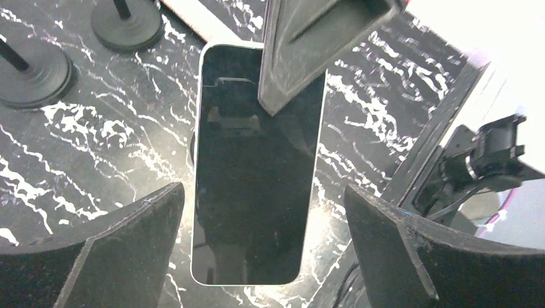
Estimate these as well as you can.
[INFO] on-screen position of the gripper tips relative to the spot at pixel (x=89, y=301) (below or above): above
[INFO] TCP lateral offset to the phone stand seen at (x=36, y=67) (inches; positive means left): +13.0
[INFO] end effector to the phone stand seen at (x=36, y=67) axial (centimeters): 26.8
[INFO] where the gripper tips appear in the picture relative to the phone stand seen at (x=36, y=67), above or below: below
